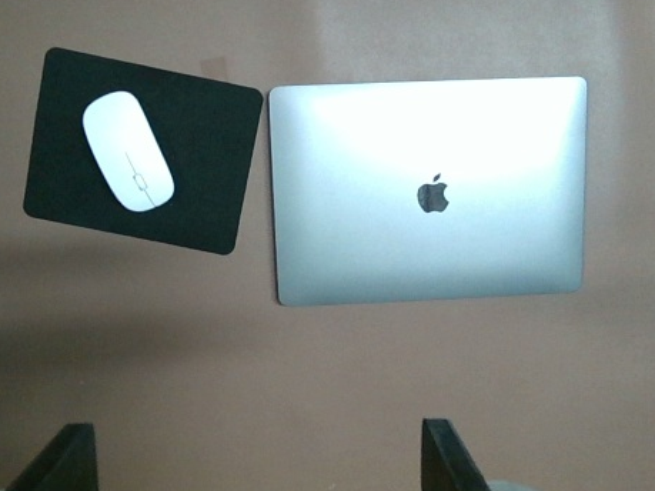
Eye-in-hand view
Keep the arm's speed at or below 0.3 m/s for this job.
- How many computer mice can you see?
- There is one computer mouse.
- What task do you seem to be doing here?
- The task isn't clear, but it may involve handling or arranging the mouse, mouse pad or laptop, as nothing is between the gripper fingers.
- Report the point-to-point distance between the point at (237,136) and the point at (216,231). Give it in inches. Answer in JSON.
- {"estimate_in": 3.7}
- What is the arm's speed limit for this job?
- 0.3 m/s
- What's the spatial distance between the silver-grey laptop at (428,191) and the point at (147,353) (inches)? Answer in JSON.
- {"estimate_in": 12.6}
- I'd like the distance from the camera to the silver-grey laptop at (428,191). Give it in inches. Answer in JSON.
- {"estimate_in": 21.2}
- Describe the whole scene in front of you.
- A closed silver laptop with a dark apple logo lies on a plain brown surface, with a white mouse on a black mouse pad to its left. Two dark gripper fingers show at the bottom edge, and a small part of something pale is just visible near the right one.
